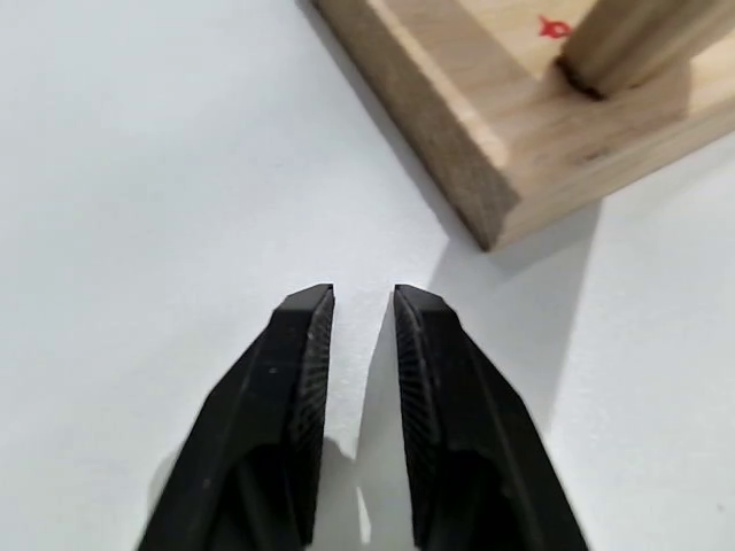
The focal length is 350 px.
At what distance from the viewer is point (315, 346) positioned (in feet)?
0.239

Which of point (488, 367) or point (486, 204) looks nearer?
point (488, 367)

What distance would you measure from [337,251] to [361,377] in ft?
0.133

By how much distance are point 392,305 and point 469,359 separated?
0.042m

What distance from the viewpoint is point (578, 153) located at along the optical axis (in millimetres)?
92

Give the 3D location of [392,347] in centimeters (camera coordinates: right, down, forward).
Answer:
(0.8, 1.8, 10.0)

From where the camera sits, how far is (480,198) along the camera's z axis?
10.2cm

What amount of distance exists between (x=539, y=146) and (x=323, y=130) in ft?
0.253

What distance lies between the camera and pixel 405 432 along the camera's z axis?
7.5cm

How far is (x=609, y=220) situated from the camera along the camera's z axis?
0.117 metres

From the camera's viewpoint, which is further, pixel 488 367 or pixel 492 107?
pixel 492 107

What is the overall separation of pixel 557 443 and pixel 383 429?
4.5cm

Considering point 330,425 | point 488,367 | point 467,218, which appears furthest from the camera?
point 467,218

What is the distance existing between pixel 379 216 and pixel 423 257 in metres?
0.021

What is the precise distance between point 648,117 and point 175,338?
0.493ft

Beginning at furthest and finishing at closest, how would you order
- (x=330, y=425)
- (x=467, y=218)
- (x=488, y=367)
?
(x=467, y=218), (x=330, y=425), (x=488, y=367)

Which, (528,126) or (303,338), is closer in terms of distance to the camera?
(303,338)

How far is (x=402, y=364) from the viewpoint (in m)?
0.082

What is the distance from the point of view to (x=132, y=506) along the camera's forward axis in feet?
0.285

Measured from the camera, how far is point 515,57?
10.9 centimetres

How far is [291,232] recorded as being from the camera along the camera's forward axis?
0.115 metres

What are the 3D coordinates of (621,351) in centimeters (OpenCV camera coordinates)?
(7.5, 2.0, 10.1)

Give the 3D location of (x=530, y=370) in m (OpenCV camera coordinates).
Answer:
(0.046, 0.024, 0.097)
